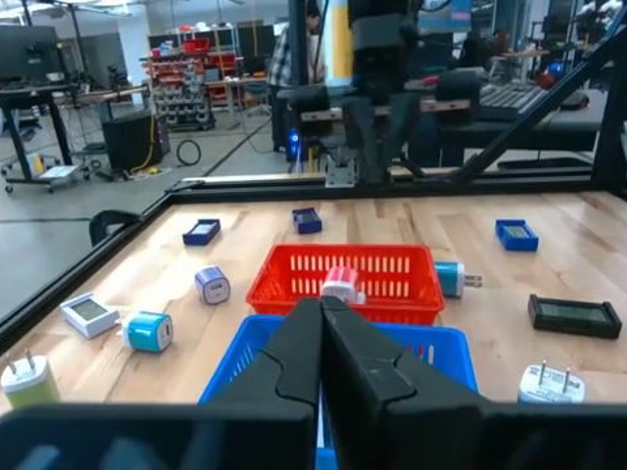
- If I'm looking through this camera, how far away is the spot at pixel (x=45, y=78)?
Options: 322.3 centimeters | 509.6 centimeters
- 322.3 centimeters
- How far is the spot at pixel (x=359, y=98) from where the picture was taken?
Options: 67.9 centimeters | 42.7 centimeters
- 42.7 centimeters
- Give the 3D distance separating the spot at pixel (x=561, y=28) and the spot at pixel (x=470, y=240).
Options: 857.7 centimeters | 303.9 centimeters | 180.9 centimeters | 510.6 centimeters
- 510.6 centimeters
